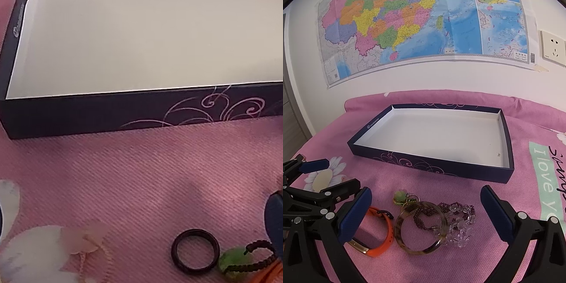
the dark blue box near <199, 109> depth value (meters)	0.18
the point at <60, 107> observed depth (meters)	0.16
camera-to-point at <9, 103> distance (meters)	0.16
